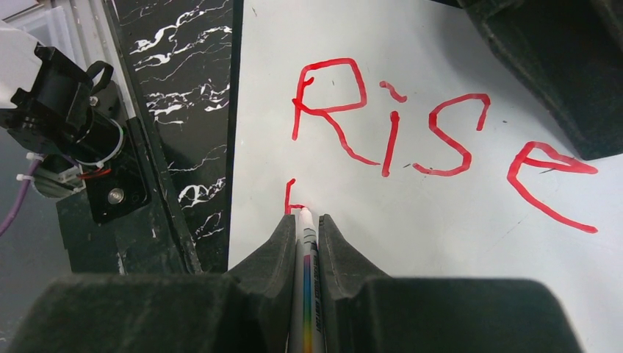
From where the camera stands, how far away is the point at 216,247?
34.9 centimetres

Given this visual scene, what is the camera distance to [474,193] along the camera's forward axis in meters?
0.147

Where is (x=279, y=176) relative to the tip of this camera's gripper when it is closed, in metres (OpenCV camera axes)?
(-0.012, -0.019, 0.045)

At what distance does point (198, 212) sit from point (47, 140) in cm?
15.6

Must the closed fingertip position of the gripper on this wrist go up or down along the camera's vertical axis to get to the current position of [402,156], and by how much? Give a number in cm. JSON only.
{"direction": "up", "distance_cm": 2.9}

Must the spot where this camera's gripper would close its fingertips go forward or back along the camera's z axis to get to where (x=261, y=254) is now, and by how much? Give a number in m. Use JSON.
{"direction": "back", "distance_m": 0.055}

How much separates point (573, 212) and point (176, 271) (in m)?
0.347

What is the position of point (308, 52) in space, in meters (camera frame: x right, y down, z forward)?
(-0.001, -0.059, 0.147)

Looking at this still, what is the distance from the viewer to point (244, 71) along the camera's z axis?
0.546ft

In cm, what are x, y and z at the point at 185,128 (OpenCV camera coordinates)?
(-16.1, -6.6, 40.4)

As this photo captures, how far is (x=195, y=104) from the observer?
415 millimetres

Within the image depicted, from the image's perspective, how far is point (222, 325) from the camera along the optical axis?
3.1 centimetres

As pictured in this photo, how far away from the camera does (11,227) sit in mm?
382

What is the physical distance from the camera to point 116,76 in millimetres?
446

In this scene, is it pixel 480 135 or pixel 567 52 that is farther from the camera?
pixel 480 135

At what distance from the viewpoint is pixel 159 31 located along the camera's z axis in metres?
0.464

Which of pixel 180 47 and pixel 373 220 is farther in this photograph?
pixel 180 47

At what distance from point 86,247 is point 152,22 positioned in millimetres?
333

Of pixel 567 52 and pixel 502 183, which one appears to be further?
pixel 502 183

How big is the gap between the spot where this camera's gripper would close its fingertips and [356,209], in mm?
46

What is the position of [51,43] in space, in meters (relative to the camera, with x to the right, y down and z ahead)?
(-0.398, -0.209, 0.482)

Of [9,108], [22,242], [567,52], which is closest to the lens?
[567,52]

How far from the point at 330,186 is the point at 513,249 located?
0.096 meters

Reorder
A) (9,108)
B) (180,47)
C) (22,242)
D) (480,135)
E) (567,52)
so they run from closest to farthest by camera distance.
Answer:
(567,52)
(480,135)
(9,108)
(22,242)
(180,47)

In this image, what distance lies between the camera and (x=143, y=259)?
35.5 cm

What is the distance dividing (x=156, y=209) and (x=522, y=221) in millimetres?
363

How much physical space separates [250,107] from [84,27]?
483 millimetres
